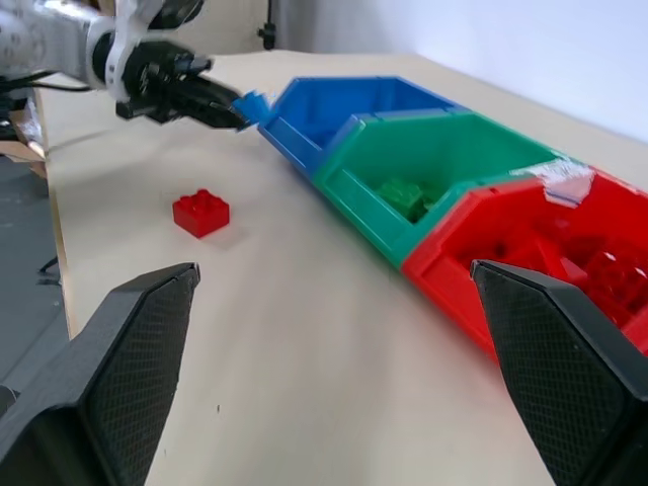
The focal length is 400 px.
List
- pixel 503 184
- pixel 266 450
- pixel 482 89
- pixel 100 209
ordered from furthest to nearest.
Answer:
1. pixel 482 89
2. pixel 100 209
3. pixel 503 184
4. pixel 266 450

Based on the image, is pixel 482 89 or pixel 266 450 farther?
pixel 482 89

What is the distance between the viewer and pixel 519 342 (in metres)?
0.081

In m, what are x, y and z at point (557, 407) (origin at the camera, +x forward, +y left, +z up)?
(0.070, -0.043, -0.030)

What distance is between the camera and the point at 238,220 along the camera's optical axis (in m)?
0.334

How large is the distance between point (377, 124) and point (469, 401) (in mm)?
219

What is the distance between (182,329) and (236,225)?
9.57 inches

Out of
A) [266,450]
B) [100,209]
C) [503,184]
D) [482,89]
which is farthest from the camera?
[482,89]

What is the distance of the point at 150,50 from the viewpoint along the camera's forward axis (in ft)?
1.064

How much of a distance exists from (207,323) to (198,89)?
0.201 metres

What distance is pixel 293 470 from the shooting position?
0.595ft

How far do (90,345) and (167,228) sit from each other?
268 mm

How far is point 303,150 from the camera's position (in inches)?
14.35

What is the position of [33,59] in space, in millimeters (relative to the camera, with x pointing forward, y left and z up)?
(331, 234, 148)

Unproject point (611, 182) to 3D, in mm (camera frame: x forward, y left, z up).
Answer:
(304, -226, 42)

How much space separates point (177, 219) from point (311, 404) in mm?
182

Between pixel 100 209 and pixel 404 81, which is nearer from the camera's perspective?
pixel 100 209

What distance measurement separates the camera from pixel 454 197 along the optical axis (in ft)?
0.848

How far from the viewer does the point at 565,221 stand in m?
0.300

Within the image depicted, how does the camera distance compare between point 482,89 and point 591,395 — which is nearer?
point 591,395

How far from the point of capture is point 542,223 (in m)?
0.300

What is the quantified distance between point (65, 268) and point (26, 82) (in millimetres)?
210

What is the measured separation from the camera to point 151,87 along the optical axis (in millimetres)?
335
